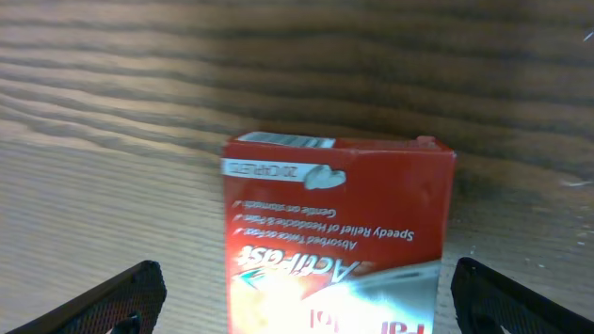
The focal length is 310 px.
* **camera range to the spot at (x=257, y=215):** 9.6 cm
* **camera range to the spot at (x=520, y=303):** 6.6 cm
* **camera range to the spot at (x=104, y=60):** 13.9 cm
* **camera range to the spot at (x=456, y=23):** 10.2 cm
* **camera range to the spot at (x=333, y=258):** 9.3 cm
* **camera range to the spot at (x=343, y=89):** 11.5 cm
